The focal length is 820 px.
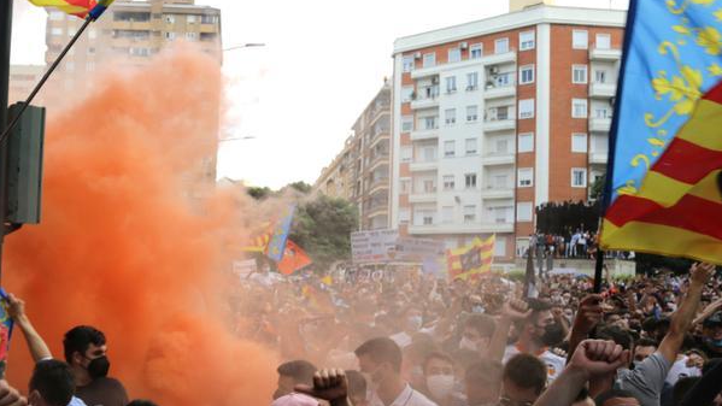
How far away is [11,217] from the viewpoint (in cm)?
590

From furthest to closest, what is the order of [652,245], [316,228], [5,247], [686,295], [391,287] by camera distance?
[316,228] > [391,287] > [5,247] > [686,295] > [652,245]

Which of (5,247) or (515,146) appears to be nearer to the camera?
(5,247)

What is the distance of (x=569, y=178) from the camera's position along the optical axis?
2417 inches

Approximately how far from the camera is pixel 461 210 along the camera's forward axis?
6485 cm

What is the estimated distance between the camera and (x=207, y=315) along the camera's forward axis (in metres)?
11.2

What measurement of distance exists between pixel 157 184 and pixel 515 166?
5374 centimetres

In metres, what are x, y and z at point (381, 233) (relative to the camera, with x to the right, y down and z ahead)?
(0.43, 0.71, 19.25)

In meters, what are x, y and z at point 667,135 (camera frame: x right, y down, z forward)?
(1.54, -0.33, 4.47)

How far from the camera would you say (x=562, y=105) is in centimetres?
6213

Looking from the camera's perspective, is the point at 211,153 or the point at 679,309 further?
the point at 211,153

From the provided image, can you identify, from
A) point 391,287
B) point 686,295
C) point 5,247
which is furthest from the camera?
point 391,287

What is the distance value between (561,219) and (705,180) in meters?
46.3

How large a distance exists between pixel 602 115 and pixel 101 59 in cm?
5383

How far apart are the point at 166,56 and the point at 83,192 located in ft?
7.69

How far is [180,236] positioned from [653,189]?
26.4ft

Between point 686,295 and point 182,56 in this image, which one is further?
point 182,56

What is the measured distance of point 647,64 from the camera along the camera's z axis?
15.2 feet

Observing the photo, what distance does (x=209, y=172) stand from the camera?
12.4 metres

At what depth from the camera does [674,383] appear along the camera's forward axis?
7.07 meters

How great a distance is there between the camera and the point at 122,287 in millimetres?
10606

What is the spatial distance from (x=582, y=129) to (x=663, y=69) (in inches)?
2352

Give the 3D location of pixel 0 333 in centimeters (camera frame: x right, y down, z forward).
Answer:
(-226, 81, 488)
